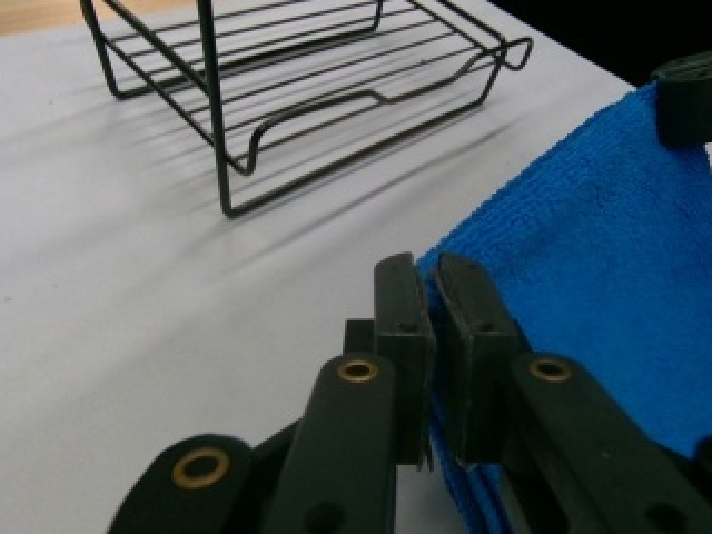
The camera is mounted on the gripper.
Query: Am I right that pixel 648,188 is closer to the camera than pixel 90,232, or not? Answer yes or no.
Result: yes
Query: How far does the camera sit from pixel 56,510? (Unit: centimeters)
Result: It's roughly 14.3 cm from the lens.
Query: Compare the depth of pixel 190,154 and pixel 236,406; which is closer to the camera?
Result: Pixel 236,406 is nearer.
